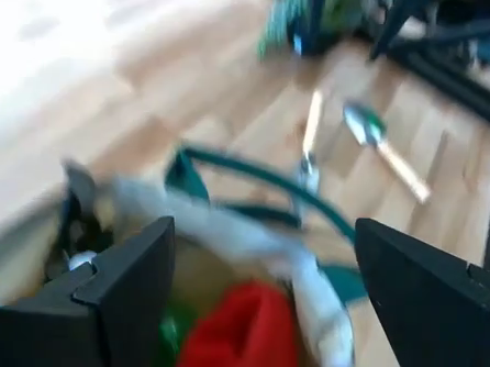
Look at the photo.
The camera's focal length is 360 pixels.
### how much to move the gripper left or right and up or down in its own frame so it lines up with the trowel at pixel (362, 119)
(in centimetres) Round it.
The gripper should go 17cm right and 5cm down.

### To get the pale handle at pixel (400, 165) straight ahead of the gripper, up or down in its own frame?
It's down in the gripper's frame.

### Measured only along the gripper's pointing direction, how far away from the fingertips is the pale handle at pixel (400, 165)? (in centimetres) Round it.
Roughly 34cm.

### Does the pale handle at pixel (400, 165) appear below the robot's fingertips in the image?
No.

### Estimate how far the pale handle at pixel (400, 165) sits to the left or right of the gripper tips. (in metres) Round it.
Approximately 0.21m right.

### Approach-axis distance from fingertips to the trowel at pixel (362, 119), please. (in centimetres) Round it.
I'd say 40cm.

